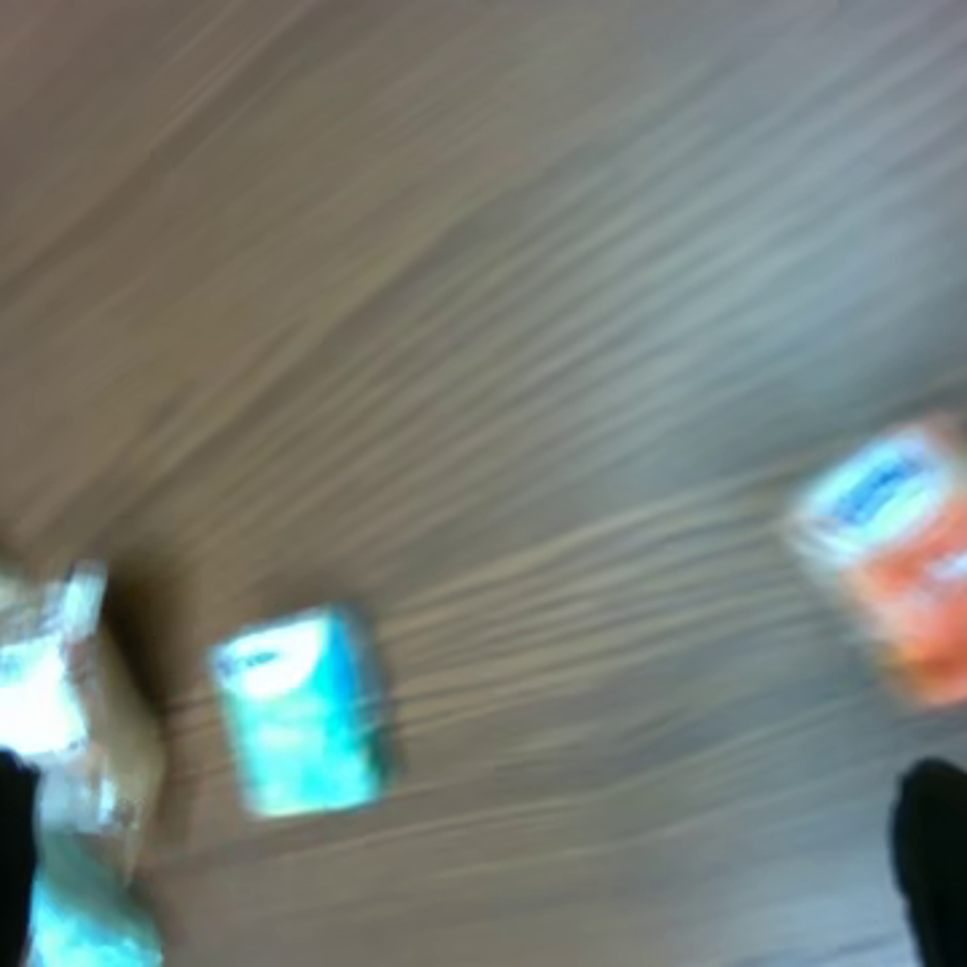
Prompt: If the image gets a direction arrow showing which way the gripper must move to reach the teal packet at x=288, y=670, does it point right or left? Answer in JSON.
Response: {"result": "left"}

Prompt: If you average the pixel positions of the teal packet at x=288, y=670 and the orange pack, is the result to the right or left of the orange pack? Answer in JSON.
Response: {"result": "left"}

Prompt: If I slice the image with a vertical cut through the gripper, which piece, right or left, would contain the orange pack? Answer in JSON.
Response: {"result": "right"}

